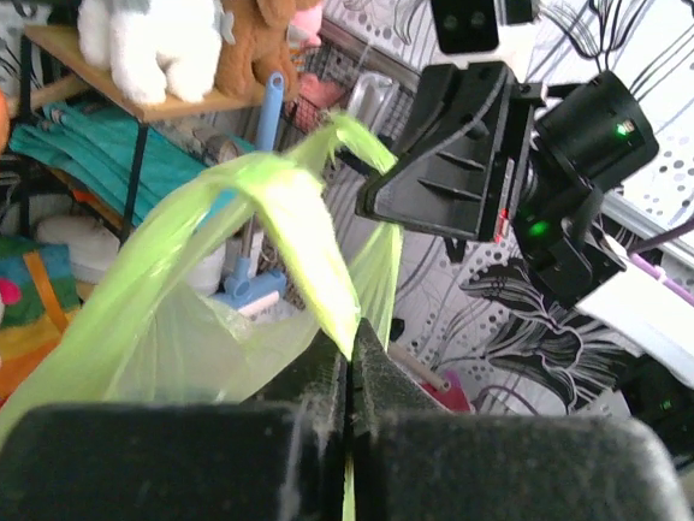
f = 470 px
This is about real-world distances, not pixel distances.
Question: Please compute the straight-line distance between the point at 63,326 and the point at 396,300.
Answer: I'd say 62.1 centimetres.

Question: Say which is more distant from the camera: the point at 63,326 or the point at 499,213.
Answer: That would be the point at 63,326.

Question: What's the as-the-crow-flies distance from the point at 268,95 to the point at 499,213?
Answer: 44.3 centimetres

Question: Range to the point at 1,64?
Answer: Looks like 59.7 centimetres.

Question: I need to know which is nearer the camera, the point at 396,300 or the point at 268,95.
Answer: The point at 268,95.

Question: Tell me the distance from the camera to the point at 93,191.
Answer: Close to 60.0 centimetres.

